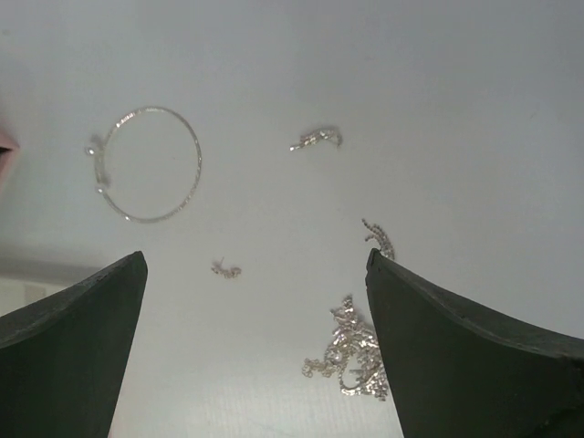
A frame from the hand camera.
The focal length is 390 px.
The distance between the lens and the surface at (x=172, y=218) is 35 cm.
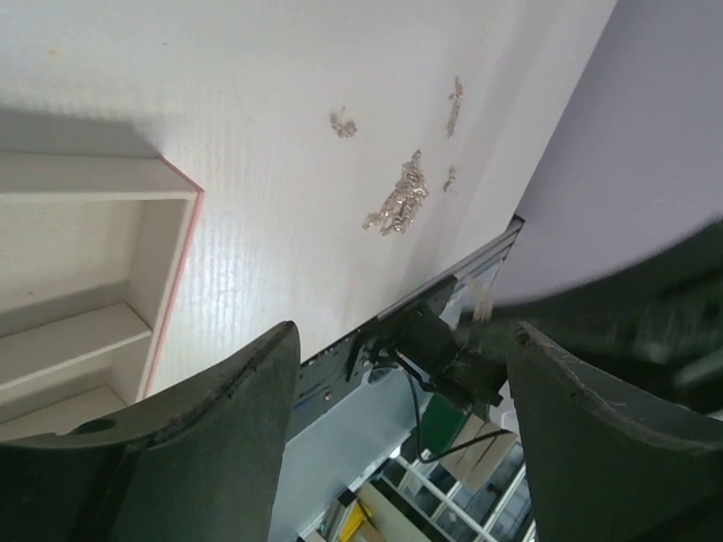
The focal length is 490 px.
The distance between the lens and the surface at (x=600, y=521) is 7 cm.
